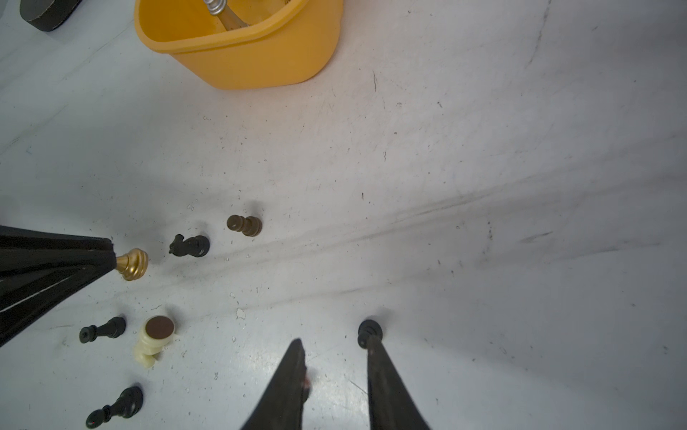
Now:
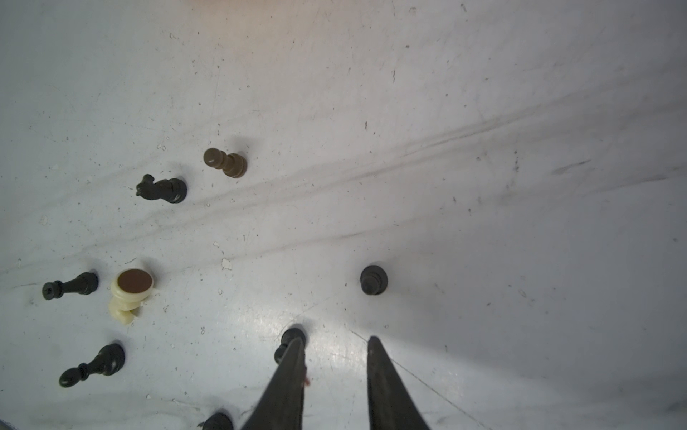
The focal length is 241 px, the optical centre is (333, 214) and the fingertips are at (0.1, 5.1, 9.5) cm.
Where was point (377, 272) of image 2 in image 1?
[373, 326]
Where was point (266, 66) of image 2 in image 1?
[280, 144]
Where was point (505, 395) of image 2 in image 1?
out of view
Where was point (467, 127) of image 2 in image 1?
[447, 200]
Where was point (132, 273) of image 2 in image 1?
[158, 320]
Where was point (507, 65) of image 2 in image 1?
[477, 150]
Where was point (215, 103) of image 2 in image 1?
[237, 173]
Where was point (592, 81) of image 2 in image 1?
[548, 166]
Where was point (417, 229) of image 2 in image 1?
[408, 288]
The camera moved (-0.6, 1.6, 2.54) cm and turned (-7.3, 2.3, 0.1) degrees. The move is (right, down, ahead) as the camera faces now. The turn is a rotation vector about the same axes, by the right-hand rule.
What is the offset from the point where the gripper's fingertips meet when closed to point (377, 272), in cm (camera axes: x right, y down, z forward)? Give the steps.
Same point in image 1: (373, 326)
Lens distortion: small, but non-square pixels can throw off triangulation
Depth ≈ 13.7 cm
Right of the camera ≈ 2.5 cm
Down from the camera ≈ 3.0 cm
From the fingertips = (right, down, depth) - fingertips = (2.5, 3.0, 13.7) - (0.1, 5.1, 9.5) = (2.4, -2.1, 4.2) cm
If I closed now, would that point be between the fingertips? no
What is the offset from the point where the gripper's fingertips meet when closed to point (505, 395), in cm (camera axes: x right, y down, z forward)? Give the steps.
Same point in image 1: out of view, so can't triangulate
Depth ≈ 12.2 cm
Right of the camera ≈ 8.7 cm
Down from the camera ≈ 8.6 cm
From the fingertips = (right, down, depth) - fingertips = (8.7, 8.6, 12.2) - (0.1, 5.1, 9.5) = (8.6, 3.5, 2.7) cm
If I closed now, would that point be between the fingertips? no
